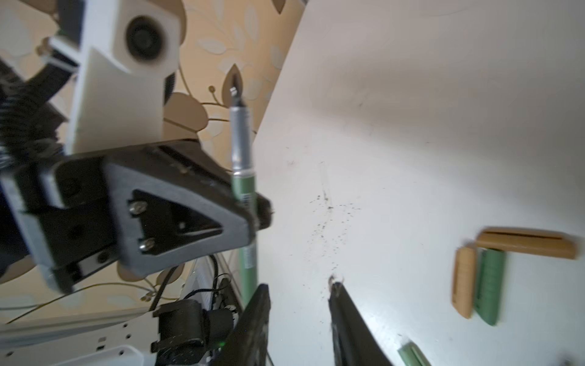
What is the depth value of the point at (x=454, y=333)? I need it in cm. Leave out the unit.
19.4
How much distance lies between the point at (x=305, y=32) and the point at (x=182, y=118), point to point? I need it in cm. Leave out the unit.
38.2
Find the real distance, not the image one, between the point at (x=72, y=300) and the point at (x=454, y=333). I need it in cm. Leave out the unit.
81.0
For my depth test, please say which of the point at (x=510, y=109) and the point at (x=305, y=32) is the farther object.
point at (x=305, y=32)
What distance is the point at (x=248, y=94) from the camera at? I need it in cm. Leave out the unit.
61.3
